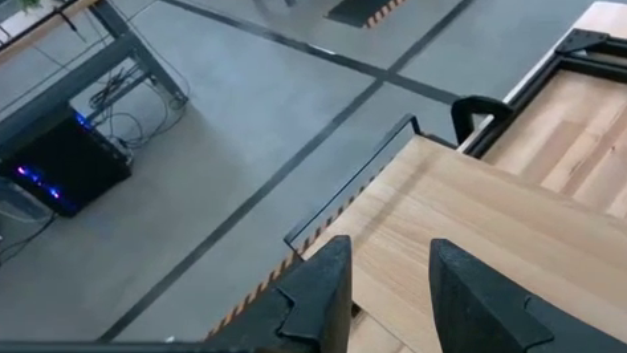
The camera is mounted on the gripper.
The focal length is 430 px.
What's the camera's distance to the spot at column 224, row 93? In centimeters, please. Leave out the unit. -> 296.1
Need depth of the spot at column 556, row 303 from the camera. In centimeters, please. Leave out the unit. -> 31.7
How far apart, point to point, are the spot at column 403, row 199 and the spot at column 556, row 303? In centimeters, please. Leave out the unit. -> 17.8
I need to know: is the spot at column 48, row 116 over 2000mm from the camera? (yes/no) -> yes
